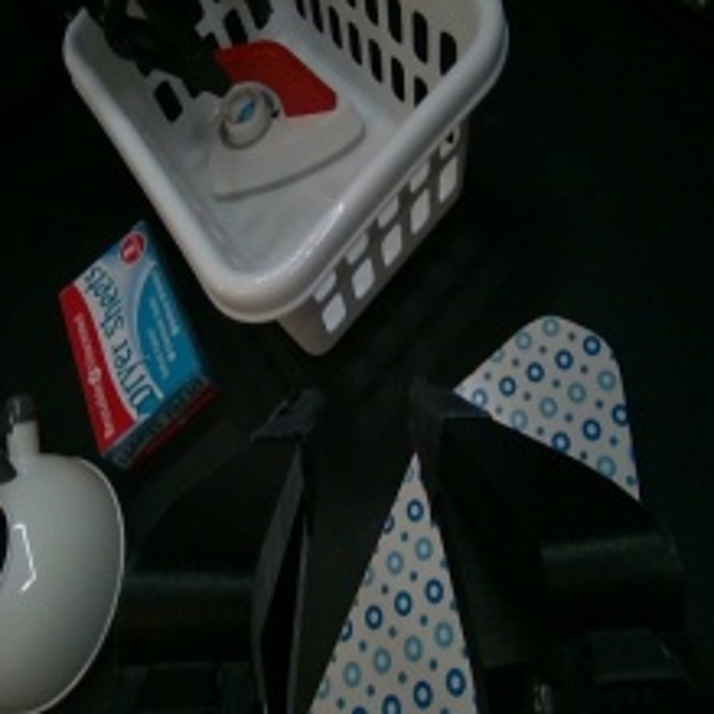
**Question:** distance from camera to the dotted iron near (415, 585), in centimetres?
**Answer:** 26.8

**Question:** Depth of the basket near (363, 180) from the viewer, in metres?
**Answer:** 0.239

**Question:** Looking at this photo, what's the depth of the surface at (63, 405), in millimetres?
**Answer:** 381

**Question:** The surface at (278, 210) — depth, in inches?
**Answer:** 15.2

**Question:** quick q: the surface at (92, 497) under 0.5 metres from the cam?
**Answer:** yep

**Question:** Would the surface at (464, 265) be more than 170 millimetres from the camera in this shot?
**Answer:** yep

